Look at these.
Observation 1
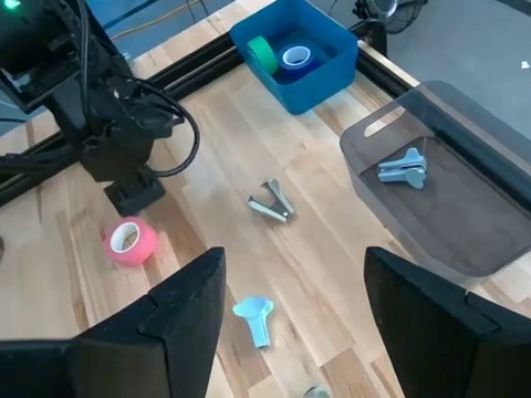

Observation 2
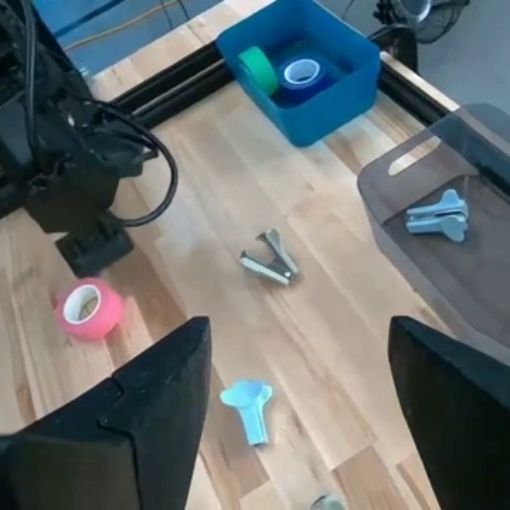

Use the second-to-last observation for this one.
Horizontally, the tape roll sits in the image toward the left.
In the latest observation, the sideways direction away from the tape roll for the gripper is right.
